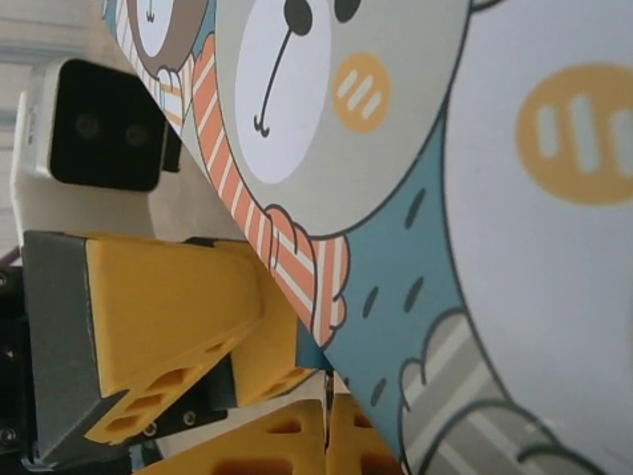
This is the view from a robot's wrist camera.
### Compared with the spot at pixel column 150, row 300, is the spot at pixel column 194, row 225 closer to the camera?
nope

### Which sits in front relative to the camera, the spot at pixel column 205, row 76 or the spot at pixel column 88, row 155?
spot at pixel column 205, row 76

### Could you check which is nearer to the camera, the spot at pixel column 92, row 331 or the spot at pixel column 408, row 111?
spot at pixel column 408, row 111

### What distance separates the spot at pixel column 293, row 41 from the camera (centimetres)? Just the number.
6.1

